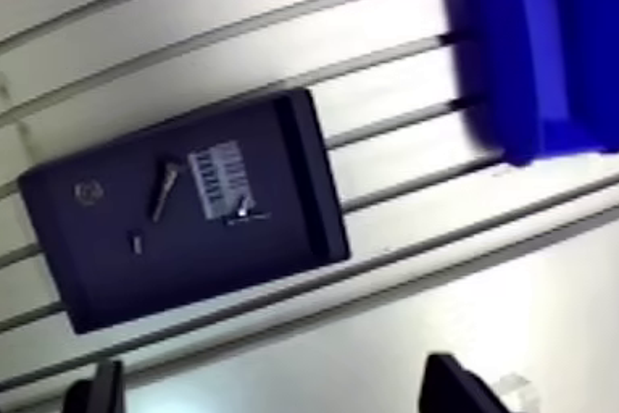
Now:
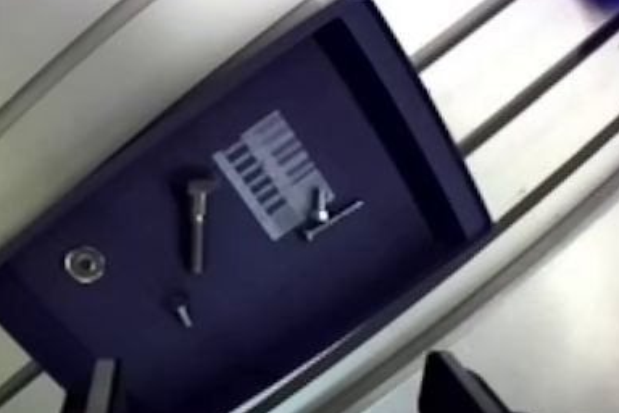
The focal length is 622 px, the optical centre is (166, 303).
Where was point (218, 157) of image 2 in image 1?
[191, 156]
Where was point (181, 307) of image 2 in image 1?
[137, 238]
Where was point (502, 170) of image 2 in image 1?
[374, 229]
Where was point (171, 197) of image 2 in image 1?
[154, 169]
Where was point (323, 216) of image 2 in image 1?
[241, 214]
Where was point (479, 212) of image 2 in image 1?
[343, 243]
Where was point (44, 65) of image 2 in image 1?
[110, 66]
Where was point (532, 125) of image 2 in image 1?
[406, 206]
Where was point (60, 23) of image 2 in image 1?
[128, 45]
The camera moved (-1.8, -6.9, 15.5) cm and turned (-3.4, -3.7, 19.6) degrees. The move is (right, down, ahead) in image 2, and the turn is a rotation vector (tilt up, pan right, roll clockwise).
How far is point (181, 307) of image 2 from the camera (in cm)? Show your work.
In image 1: (137, 238)
Lens distortion: small
Without the rotation = (137, 238) rotated by (3.4, 3.7, -19.6) degrees = (150, 208)
Parallax in y = 208 - 307 = -99 px
Pixels from centre = 208 - 303 = -95 px
Depth = (focal length * move down - pixels from centre * move ahead) / parallax = (622 * (-6.9) - (-95) * 15.5) / (-99) = (-4291.8 - (-1472.5)) / (-99) = -2819.3 / (-99) = 28.5 cm
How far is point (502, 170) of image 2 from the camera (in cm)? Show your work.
In image 1: (374, 229)
Lens distortion: too large to triangulate
Depth by eye ~ 27.9 cm
